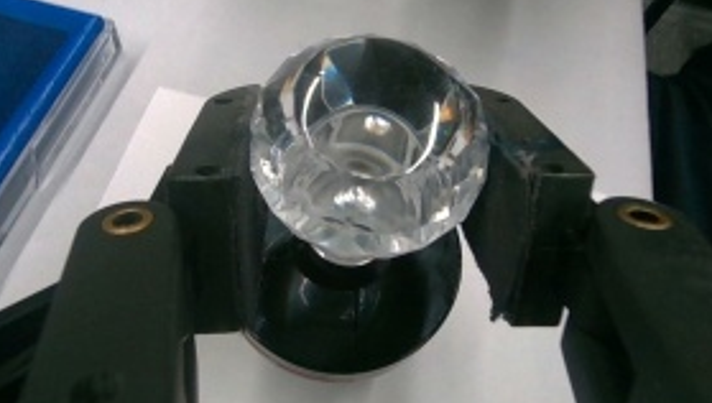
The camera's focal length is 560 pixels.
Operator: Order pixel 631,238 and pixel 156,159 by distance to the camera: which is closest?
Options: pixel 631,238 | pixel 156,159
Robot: pixel 631,238
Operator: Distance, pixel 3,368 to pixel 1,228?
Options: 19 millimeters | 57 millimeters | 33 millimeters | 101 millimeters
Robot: 101 millimeters
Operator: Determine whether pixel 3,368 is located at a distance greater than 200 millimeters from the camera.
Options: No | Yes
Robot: No
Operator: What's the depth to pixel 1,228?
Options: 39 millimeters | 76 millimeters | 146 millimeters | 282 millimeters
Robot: 146 millimeters
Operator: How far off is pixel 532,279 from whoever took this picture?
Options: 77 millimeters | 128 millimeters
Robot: 77 millimeters
